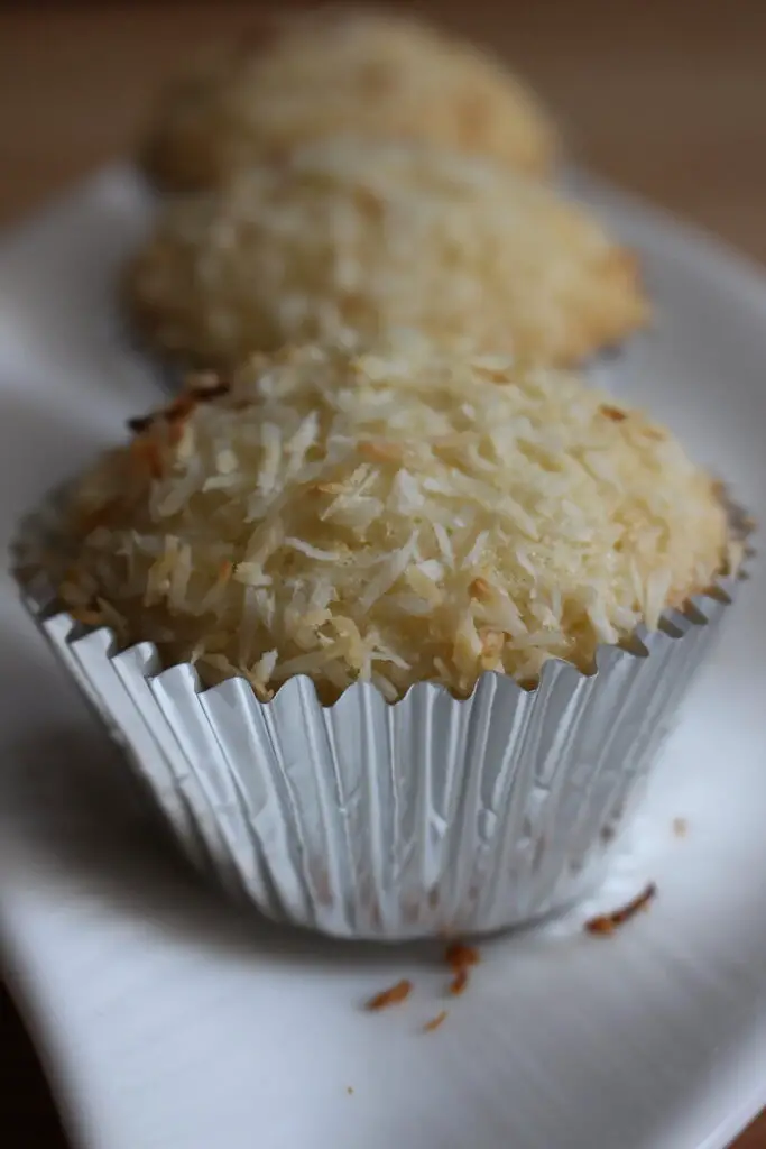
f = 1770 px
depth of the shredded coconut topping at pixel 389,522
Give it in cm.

About 16.9cm.

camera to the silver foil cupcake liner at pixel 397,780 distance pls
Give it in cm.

Looks like 16.9cm.

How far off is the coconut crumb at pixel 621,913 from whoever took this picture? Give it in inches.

The camera is 7.3in from the coconut crumb at pixel 621,913.

